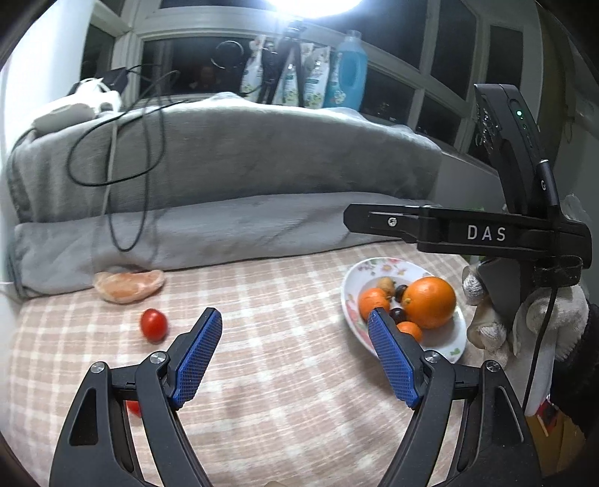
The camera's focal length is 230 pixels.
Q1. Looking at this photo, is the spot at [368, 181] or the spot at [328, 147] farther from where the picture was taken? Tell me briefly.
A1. Farther: the spot at [368, 181]

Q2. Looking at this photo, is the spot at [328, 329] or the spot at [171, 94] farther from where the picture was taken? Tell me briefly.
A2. Farther: the spot at [171, 94]

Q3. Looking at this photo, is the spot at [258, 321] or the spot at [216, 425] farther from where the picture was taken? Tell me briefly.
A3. Farther: the spot at [258, 321]

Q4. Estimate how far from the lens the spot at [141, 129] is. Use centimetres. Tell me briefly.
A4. 20.3 centimeters from the camera.

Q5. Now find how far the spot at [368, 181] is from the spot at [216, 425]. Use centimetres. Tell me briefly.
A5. approx 41.2 centimeters

